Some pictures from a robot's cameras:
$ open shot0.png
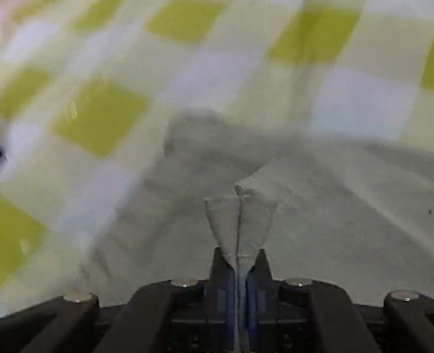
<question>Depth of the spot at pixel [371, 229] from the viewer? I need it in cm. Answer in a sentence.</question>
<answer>The depth is 22.1 cm.</answer>
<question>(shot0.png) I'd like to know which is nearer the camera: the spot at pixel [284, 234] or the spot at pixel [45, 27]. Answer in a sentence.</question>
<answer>I'd say the spot at pixel [284, 234].</answer>
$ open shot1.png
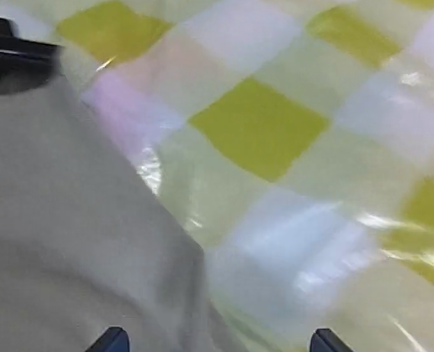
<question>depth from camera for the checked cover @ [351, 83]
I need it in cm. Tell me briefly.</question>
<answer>27.1 cm, roughly.</answer>
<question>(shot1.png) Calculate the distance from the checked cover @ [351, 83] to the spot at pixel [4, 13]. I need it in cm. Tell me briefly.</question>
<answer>About 22.3 cm.</answer>
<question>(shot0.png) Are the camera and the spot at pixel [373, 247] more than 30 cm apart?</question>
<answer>no</answer>
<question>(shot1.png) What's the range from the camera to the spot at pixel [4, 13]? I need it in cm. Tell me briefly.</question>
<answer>Depth: 27.8 cm.</answer>
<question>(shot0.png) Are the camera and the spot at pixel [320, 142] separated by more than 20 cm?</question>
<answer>yes</answer>
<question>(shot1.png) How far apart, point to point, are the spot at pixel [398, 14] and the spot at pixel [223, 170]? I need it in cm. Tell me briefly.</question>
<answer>Roughly 20.9 cm.</answer>
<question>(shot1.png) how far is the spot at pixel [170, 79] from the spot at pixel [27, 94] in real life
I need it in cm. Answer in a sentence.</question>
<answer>I get 7.8 cm.</answer>
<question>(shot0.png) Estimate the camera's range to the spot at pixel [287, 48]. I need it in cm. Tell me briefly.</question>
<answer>Close to 32.8 cm.</answer>
